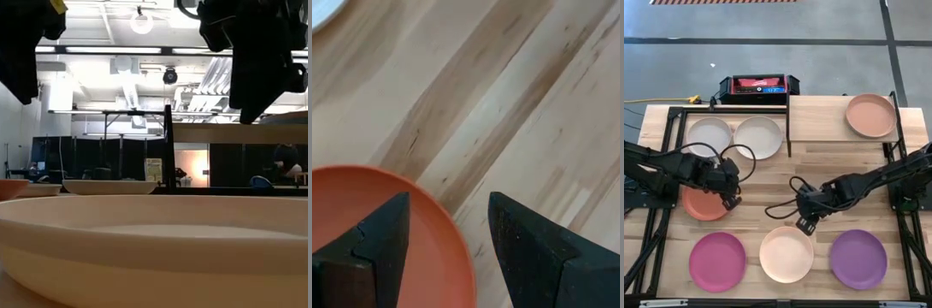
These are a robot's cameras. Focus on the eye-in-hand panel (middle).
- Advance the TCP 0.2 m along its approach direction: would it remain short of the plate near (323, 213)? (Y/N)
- N
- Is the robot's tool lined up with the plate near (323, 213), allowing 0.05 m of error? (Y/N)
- N
